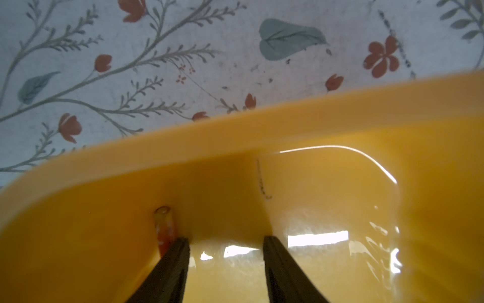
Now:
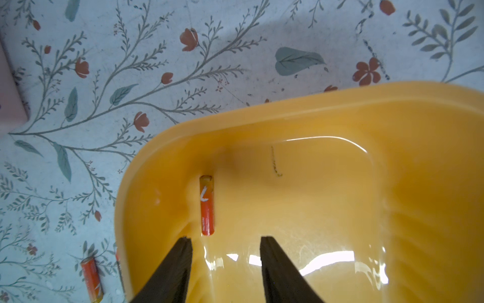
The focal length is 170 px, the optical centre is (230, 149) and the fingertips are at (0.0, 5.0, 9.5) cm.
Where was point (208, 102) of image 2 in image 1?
[166, 99]
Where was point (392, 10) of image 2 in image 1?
out of view
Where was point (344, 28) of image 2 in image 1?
out of view
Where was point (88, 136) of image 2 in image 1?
out of view
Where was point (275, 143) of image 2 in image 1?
[263, 155]
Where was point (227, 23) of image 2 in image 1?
out of view
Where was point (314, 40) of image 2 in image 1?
[313, 10]
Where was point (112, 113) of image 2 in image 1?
[24, 116]
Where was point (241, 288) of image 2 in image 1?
out of view
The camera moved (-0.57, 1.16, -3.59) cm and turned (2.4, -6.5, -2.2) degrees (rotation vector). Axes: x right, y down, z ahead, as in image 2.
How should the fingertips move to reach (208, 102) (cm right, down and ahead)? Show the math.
Match in image 1: (166, 99)
Lens distortion: small
With the camera's turn undone = (166, 99) rotated by (-2.4, 6.5, 2.2) degrees = (190, 106)
Disparity in x = 190 - 208 = -18 px
Pixels from centre = 190 - 230 = -40 px
Depth = (focal length * move right - pixels from centre * move ahead) / disparity = (170 * (-0.57) - (-40) * (-3.59)) / (-18) = (-96.9 - 143.6) / (-18) = -240.5 / (-18) = 13.4 cm
Right of the camera ~ -1.8 cm
Down from the camera ~ -3.5 cm
Offset = (right, down, depth) - fingertips = (-1.8, -3.5, 13.4) - (0.0, 5.0, 9.5) = (-1.8, -8.5, 3.9) cm
Would the fingertips close on that exact spot? no
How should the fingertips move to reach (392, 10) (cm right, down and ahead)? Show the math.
Match in image 1: out of view, so can't triangulate
Depth ~ 10.5 cm
Right of the camera ~ 10.1 cm
Down from the camera ~ -8.1 cm
Offset = (right, down, depth) - fingertips = (10.1, -8.1, 10.5) - (0.0, 5.0, 9.5) = (10.1, -13.1, 1.0) cm
Would the fingertips close on that exact spot? no
